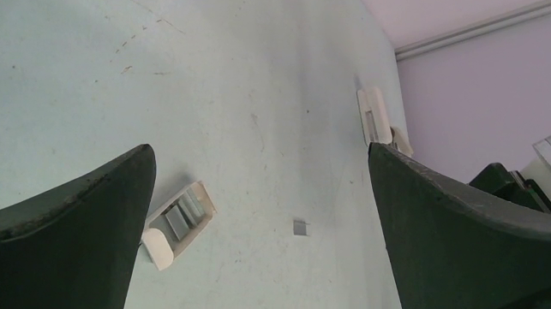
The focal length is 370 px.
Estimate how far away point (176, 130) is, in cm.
29.3
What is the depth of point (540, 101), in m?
0.799
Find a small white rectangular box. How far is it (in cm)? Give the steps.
Position in the image: (179, 220)
Opposite edges: (161, 207), (193, 238)
Size in pixels = sqrt((193 - 161)**2 + (238 - 207)**2) = 45 px
Real size ~ 3.3 cm
Distance from the camera = focal length * real size / size in pixels = 370 * 3.3 / 45 = 27.1 cm
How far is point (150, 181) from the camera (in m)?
0.142
